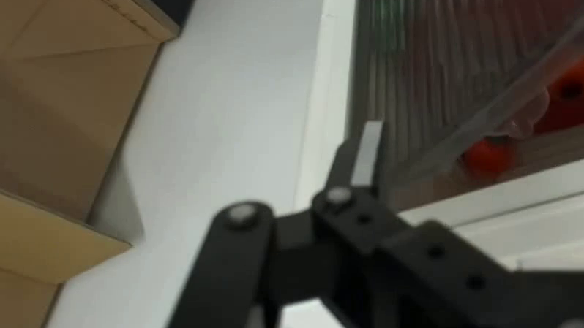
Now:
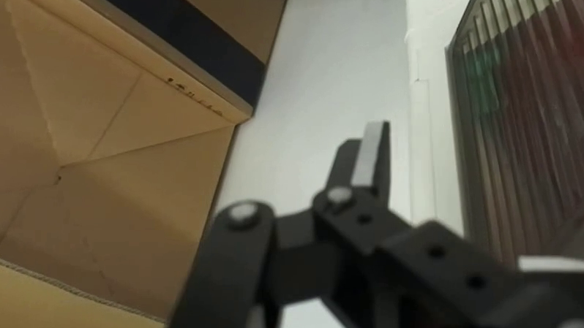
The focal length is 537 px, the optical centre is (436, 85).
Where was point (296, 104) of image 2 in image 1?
[224, 29]
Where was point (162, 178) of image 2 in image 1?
[78, 87]
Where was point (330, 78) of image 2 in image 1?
[262, 7]
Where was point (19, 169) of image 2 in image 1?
out of view
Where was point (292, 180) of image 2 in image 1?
[214, 102]
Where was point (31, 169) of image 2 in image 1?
out of view
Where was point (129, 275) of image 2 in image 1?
[38, 177]
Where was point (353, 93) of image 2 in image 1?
[283, 25]
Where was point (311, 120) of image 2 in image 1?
[238, 46]
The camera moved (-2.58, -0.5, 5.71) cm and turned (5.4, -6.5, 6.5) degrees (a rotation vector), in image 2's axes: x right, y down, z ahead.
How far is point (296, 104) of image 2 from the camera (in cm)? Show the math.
In image 1: (224, 29)
Lens distortion: small
Corrected for the turn = (224, 29) rotated by (-5.4, 6.5, -6.5) degrees = (290, 101)
Parallax in x = 290 - 296 = -6 px, too small to triangulate
Depth by eye: about 118.2 cm
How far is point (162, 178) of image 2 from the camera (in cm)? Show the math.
In image 1: (78, 87)
Lens distortion: small
Corrected for the turn = (78, 87) rotated by (-5.4, 6.5, -6.5) degrees = (163, 171)
Parallax in y = 171 - 178 = -7 px, too small to triangulate
Depth by eye: about 105.6 cm
